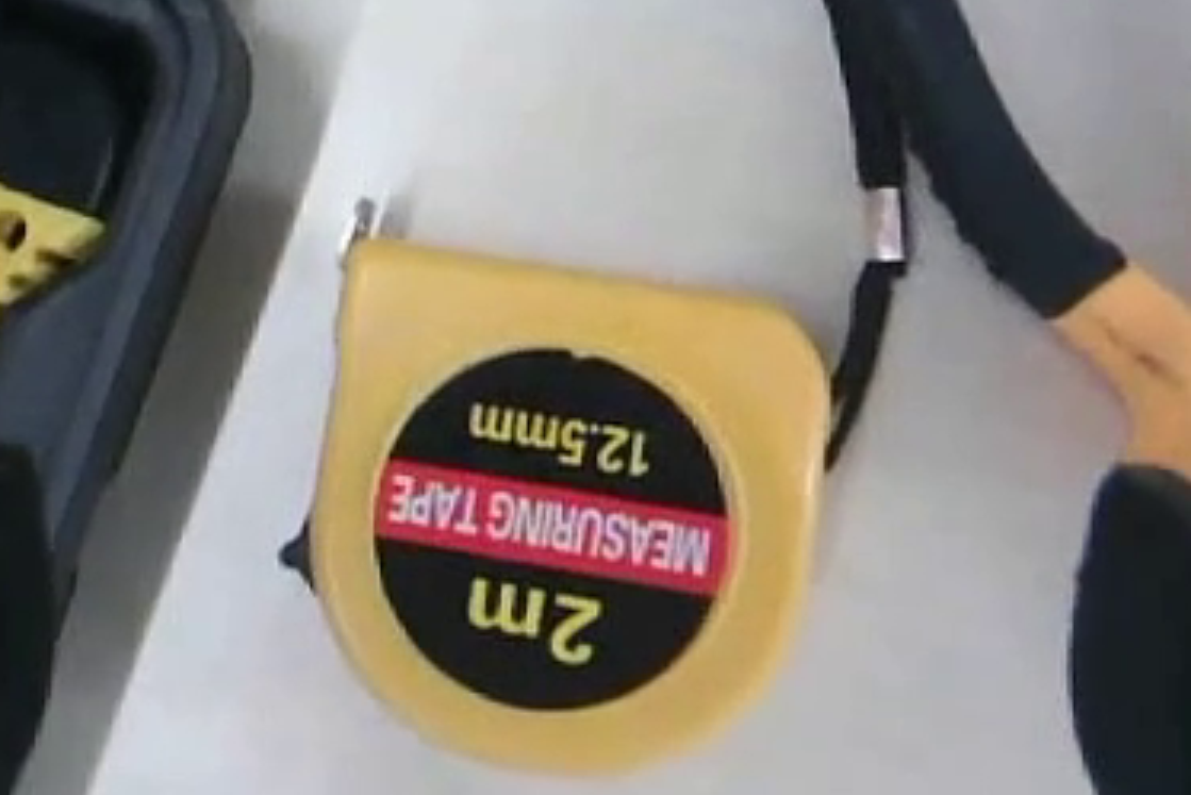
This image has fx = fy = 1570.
Question: Planning a pinch grasp on the round yellow tape measure at column 566, row 518: how wide is it? Use cm.
Answer: The real-world width of the round yellow tape measure at column 566, row 518 is close to 6 cm.

Question: The round yellow tape measure at column 566, row 518 is how far from the camera? Use cm.
Answer: The distance between the lens and the round yellow tape measure at column 566, row 518 is 18 cm.

